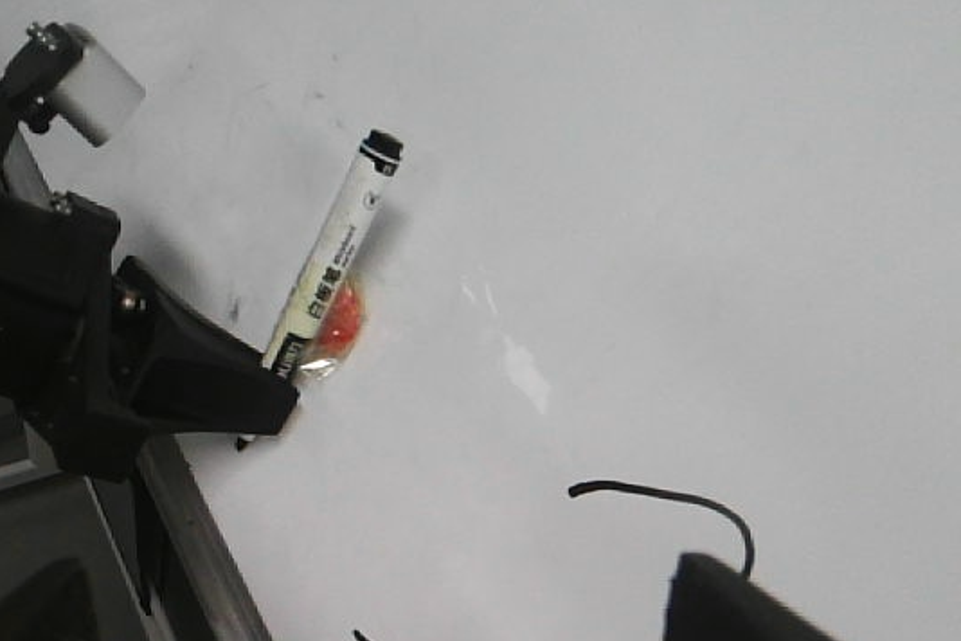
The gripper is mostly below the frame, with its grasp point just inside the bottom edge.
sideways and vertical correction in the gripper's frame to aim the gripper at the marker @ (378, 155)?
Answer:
0.2cm to the left, 3.5cm up
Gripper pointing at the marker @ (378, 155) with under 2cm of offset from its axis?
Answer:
no
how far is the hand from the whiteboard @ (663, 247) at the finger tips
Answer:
roughly 20.1cm
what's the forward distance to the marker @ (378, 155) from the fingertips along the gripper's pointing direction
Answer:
roughly 22.5cm
